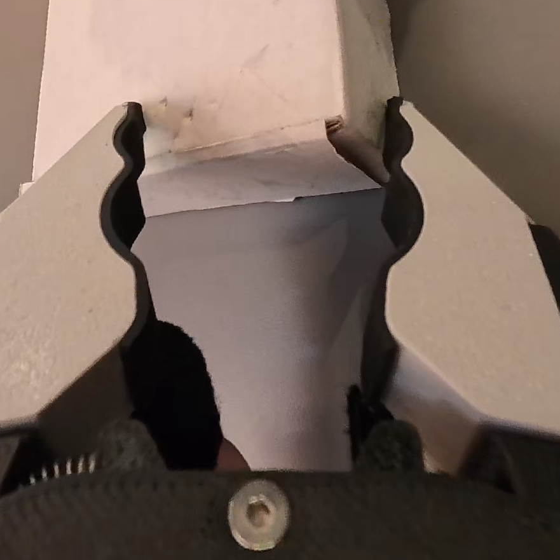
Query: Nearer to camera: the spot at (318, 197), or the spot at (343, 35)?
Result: spot at (343, 35)
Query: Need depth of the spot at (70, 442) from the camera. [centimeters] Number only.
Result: 7.2
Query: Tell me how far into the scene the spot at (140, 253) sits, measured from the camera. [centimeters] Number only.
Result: 20.3
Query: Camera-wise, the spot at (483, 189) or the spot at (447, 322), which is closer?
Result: spot at (447, 322)
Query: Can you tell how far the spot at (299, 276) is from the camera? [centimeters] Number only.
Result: 17.4
